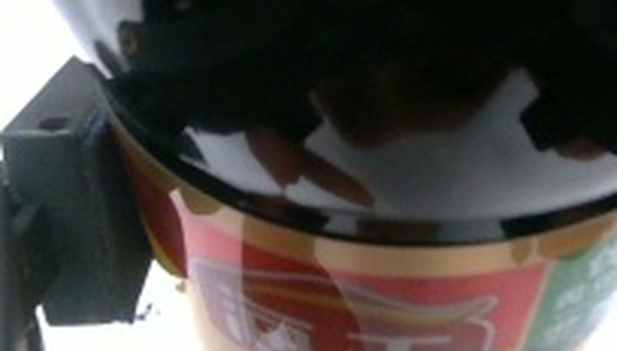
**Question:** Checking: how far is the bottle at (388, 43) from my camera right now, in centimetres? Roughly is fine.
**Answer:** ~5 centimetres

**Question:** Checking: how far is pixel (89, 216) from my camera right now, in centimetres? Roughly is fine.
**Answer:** ~8 centimetres

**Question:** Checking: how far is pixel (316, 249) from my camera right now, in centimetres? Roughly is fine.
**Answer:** ~7 centimetres

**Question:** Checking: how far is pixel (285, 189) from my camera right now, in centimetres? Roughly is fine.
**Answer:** ~6 centimetres

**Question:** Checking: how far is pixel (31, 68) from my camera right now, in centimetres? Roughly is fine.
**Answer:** ~40 centimetres

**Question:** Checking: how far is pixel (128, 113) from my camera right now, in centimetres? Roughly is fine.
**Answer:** ~7 centimetres

